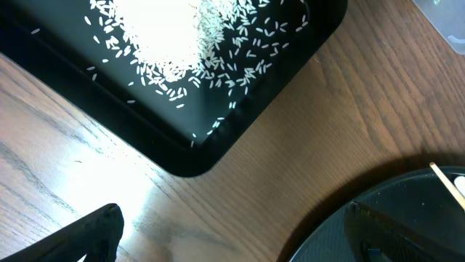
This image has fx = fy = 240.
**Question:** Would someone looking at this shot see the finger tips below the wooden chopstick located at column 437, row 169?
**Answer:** yes

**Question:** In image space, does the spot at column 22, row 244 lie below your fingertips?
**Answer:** yes

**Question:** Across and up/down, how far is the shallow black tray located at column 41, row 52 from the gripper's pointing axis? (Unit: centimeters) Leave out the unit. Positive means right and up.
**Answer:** (-14.2, 4.9)

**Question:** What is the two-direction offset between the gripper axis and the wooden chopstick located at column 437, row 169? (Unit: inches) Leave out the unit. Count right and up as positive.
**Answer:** (8.5, -2.9)

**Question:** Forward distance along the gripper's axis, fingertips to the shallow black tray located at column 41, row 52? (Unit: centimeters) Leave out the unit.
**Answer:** 11.0

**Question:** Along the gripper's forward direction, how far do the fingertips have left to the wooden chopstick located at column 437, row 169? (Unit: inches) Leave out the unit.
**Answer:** 5.3

